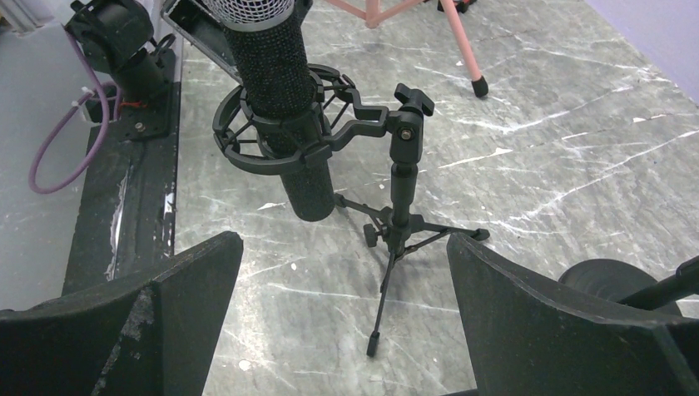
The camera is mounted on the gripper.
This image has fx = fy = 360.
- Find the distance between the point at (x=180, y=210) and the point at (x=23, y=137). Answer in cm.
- Measured point to point, the point at (x=180, y=210) and the point at (x=23, y=137) are 30.2 centimeters apart.
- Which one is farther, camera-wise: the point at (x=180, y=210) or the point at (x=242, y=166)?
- Given the point at (x=180, y=210) and the point at (x=242, y=166), the farther one from the lens is the point at (x=180, y=210).
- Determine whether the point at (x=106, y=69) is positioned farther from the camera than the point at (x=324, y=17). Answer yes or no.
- No.
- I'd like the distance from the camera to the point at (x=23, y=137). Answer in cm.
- In camera coordinates, the point at (x=23, y=137) has a depth of 53.4 centimeters.
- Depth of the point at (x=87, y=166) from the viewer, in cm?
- In this image, the depth of the point at (x=87, y=166) is roughly 49.1 centimeters.
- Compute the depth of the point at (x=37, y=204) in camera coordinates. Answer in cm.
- The point at (x=37, y=204) appears at a camera distance of 46.5 centimeters.
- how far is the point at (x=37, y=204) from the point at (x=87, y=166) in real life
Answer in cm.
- The point at (x=87, y=166) and the point at (x=37, y=204) sit about 7.2 centimeters from each other.
